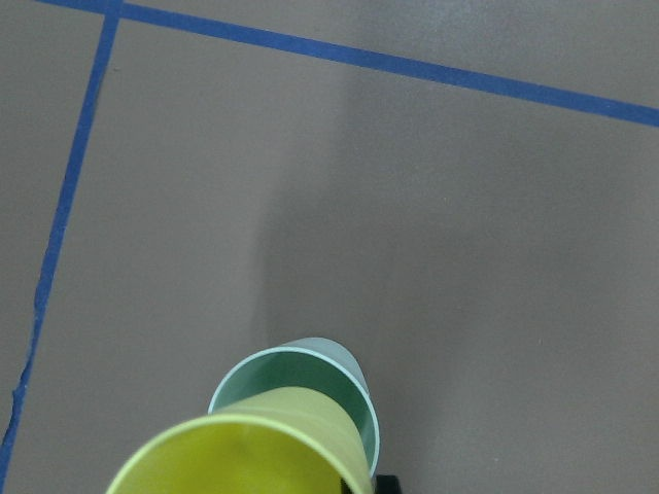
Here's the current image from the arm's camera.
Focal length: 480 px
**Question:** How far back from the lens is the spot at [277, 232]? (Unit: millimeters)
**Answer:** The spot at [277, 232] sits about 292 mm away.

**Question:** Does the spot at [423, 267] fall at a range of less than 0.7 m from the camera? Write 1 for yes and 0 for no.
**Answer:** 1

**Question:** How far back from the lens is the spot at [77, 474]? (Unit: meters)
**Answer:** That's 0.305 m.

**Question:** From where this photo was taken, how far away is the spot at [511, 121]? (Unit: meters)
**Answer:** The depth is 0.279 m.

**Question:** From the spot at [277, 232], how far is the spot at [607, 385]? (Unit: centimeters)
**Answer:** Estimated: 21.3 cm.

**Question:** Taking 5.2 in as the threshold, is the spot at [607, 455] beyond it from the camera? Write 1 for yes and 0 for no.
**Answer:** 1

